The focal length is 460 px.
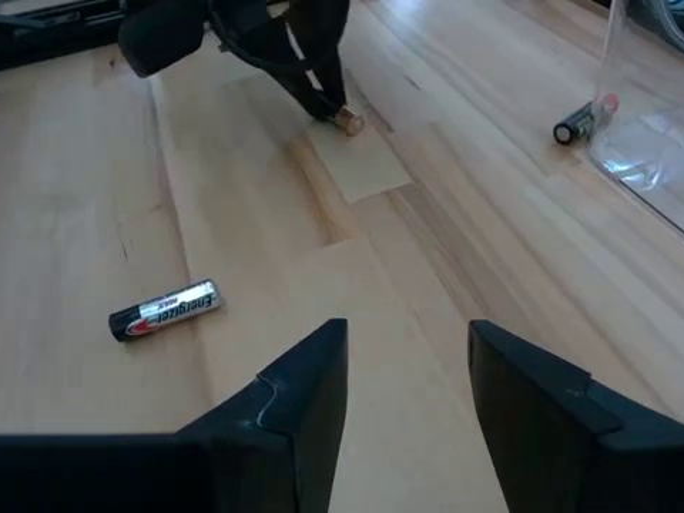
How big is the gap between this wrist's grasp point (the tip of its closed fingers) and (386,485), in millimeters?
83

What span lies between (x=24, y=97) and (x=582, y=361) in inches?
17.69

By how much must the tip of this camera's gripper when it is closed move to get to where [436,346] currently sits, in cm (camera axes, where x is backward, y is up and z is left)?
(-8.9, -2.0, -2.6)

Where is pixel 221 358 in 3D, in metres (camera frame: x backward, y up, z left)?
(-0.206, -0.045, 0.053)

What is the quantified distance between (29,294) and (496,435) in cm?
24.8

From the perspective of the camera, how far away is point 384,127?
12.10 inches

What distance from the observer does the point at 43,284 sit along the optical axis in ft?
0.813

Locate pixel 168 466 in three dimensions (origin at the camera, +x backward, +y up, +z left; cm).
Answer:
(-3.6, -1.6, 1.3)

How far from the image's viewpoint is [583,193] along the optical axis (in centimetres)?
24.8

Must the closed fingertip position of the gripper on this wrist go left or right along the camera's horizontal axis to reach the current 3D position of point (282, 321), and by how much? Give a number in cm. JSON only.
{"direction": "left", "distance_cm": 4.2}

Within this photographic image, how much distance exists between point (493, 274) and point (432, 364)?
0.186 feet

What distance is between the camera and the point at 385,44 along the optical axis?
38.6 cm

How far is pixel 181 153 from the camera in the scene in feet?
1.027

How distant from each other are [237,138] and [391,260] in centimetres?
15.2

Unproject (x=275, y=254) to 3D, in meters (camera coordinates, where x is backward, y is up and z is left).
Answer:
(-0.244, 0.001, 0.034)

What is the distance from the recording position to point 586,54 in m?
0.342

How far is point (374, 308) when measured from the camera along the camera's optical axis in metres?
0.214

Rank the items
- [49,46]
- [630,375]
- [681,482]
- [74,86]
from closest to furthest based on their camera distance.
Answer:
[681,482]
[630,375]
[74,86]
[49,46]

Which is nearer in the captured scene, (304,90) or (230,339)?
(230,339)

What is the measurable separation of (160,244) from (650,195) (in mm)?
267

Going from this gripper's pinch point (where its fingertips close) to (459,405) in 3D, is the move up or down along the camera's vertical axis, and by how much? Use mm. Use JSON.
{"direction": "down", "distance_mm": 39}

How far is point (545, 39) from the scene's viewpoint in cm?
36.5

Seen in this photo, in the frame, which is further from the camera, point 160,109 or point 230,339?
point 160,109

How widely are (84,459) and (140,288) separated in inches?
8.60

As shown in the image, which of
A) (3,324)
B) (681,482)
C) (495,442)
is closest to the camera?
(681,482)

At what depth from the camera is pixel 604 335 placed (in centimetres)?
19.1

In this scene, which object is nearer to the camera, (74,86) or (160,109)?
(160,109)
